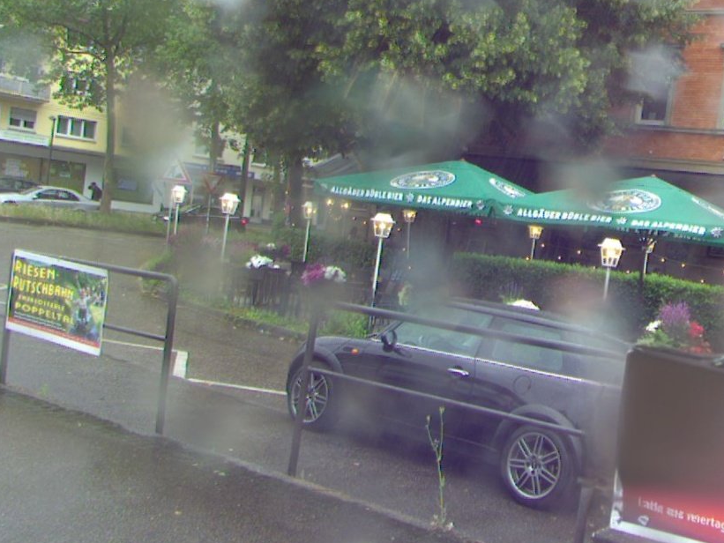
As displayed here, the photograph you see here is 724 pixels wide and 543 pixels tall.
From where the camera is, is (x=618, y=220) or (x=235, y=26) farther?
(x=235, y=26)

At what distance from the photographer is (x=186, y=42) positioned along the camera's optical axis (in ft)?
87.6

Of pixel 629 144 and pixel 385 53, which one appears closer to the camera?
pixel 385 53

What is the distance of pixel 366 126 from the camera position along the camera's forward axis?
19549 mm

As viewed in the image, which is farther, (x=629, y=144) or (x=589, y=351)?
(x=629, y=144)

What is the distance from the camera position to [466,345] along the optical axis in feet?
28.3

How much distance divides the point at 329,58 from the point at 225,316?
6264 mm

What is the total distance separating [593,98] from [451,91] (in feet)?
14.1

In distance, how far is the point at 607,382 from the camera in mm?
6442

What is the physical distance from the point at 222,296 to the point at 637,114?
14.9 m

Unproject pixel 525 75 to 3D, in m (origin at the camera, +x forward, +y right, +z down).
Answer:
(19.24, 3.67, -4.26)

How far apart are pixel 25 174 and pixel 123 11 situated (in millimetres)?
26172

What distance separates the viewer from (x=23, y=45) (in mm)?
35491

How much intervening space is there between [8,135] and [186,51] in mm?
33765

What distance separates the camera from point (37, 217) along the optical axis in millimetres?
36933

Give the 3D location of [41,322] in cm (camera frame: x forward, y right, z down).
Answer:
(717, -237, 37)

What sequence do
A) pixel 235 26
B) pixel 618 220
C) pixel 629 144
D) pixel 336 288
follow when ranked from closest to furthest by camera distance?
1. pixel 618 220
2. pixel 336 288
3. pixel 235 26
4. pixel 629 144

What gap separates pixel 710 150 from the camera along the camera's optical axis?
24350 mm

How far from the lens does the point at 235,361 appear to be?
1222 cm

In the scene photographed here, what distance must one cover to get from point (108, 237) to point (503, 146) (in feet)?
51.3

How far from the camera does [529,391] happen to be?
6542 mm

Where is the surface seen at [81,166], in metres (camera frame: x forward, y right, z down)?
(60.31, -17.61, -6.55)

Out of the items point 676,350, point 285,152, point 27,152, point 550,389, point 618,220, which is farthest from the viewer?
point 27,152
